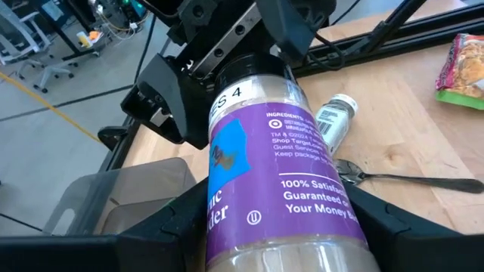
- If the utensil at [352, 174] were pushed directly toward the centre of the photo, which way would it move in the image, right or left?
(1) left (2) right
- 1
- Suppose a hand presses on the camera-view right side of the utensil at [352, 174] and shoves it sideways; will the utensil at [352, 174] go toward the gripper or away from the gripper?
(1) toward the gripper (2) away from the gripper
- 1
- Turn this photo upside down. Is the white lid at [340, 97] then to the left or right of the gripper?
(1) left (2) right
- 1
